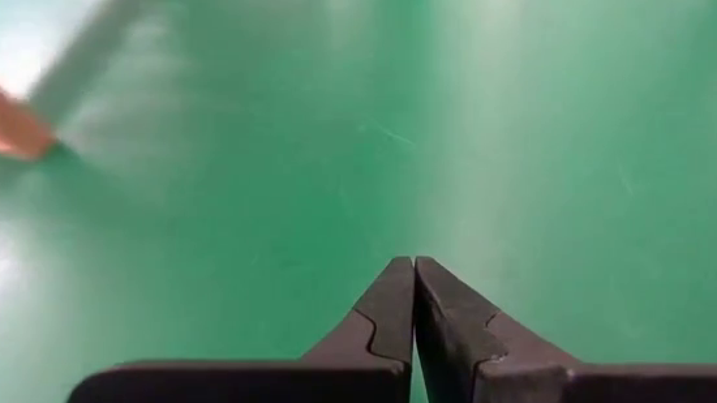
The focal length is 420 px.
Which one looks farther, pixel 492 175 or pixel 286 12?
pixel 286 12

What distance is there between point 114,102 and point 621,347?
0.279 m

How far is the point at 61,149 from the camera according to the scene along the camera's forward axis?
0.237 m

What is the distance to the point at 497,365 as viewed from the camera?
0.055 meters

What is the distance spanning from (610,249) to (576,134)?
0.057 m

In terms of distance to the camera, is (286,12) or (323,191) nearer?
(323,191)

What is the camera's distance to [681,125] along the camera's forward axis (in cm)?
18.0

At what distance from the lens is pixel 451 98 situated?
8.27 inches

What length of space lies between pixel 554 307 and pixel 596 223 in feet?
0.132

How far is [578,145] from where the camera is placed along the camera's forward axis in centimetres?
18.3

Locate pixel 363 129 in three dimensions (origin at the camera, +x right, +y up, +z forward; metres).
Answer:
(0.002, 0.035, 0.209)

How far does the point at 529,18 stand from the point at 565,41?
0.084 feet

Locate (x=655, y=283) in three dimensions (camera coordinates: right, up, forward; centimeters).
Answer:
(10.8, -3.0, 14.7)

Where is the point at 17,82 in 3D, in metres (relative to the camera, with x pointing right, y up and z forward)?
(-0.217, 0.075, 0.277)

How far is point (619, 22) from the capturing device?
8.61 inches

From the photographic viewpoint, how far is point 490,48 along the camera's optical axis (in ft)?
0.734

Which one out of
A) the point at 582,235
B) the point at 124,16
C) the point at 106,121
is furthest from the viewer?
the point at 124,16

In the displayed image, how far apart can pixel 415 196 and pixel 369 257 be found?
34 millimetres

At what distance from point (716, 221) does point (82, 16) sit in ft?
1.282

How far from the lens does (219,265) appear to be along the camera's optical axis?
18.3 centimetres

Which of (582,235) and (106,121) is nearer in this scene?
(582,235)

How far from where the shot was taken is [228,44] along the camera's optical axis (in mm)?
261

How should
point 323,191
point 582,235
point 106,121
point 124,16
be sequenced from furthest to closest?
point 124,16 > point 106,121 > point 323,191 > point 582,235
